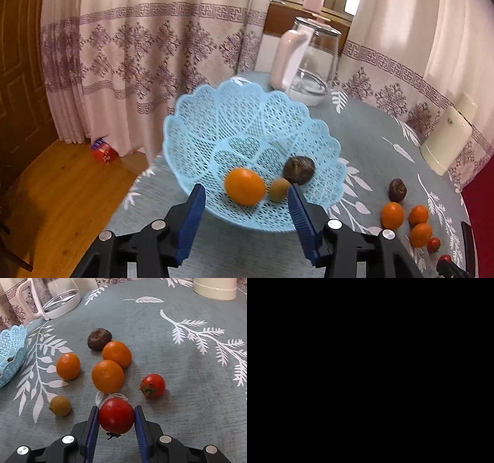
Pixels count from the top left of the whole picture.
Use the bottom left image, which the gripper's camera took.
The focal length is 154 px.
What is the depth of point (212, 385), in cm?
15.2
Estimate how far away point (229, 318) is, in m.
0.223
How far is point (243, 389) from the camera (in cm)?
13.4
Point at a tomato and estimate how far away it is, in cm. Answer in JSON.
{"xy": [117, 415], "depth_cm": 10.6}
